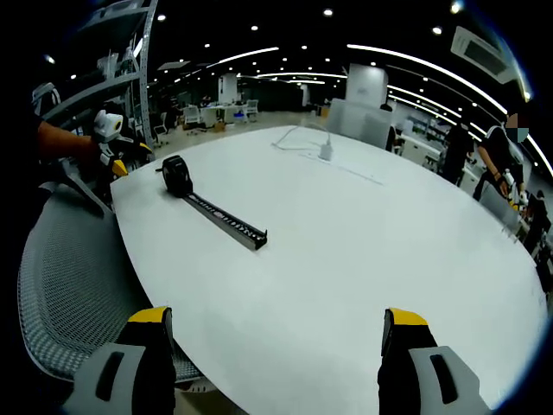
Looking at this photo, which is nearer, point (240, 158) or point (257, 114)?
point (240, 158)

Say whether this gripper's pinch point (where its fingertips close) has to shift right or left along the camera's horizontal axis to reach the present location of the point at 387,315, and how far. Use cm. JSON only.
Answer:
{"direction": "right", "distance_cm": 6.5}

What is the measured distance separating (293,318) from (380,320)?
10.9 cm

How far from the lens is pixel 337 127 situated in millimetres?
1086

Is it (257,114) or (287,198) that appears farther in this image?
(257,114)

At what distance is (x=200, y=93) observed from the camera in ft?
12.925

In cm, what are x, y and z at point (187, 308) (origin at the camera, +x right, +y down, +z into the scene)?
(-10.5, 10.2, 17.6)

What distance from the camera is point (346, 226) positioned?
0.313 metres

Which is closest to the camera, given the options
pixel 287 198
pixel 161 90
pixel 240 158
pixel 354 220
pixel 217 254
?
pixel 217 254

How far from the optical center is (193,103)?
3.912 m

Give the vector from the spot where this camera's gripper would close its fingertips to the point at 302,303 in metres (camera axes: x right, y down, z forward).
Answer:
(0.024, 0.034, 0.071)

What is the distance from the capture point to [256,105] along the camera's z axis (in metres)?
4.260

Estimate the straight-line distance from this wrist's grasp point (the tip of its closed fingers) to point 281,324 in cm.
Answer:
7.0

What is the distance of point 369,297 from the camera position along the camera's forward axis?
201 mm

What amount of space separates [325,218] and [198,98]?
552.4 centimetres

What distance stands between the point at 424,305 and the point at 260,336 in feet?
0.761

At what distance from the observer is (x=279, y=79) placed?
4506 mm

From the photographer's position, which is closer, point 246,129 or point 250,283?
point 250,283

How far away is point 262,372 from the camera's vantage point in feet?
0.427

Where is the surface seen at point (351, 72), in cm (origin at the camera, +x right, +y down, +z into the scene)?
(193.5, -394.7, 339.2)

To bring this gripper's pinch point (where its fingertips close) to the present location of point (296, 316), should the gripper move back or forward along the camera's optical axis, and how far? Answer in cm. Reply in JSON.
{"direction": "forward", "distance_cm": 5.7}

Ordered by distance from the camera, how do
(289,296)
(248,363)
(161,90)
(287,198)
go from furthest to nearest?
(161,90)
(287,198)
(289,296)
(248,363)

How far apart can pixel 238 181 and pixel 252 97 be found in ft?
18.537

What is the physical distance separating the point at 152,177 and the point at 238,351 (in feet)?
1.678

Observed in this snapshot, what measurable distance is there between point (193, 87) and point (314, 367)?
229.74 inches

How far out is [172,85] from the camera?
3.420 m

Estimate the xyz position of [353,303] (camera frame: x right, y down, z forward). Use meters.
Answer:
(0.092, 0.102, 0.195)
